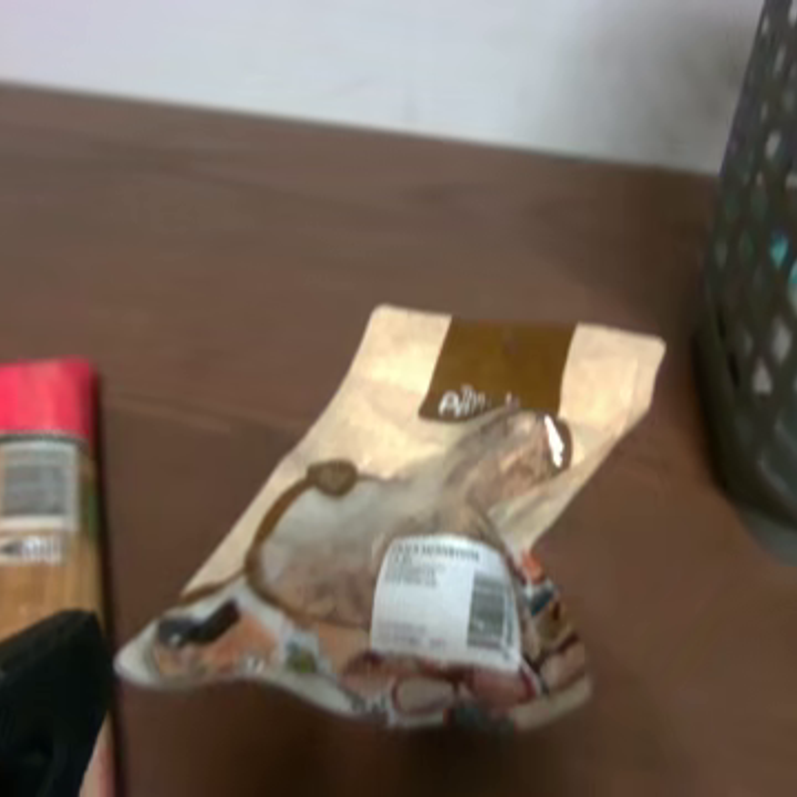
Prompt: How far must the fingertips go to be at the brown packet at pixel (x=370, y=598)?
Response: 0.157 m

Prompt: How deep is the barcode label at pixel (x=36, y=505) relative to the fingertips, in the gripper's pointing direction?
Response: 0.153 m

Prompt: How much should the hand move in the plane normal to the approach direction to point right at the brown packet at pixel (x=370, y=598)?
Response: left by 0.026 m and down by 0.097 m

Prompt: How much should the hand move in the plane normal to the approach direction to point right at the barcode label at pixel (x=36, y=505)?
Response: left by 0.155 m and down by 0.082 m

